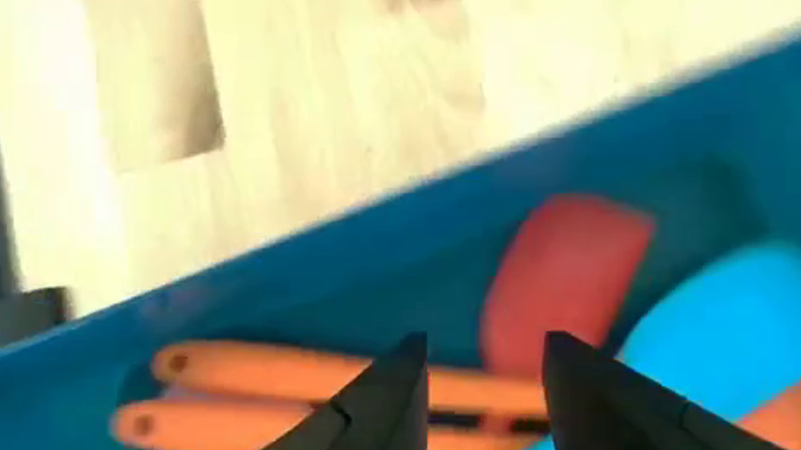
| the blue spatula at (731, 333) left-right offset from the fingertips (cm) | 7 to the right |
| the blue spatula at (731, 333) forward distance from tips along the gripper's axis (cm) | 4 |
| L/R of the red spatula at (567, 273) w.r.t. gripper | right |
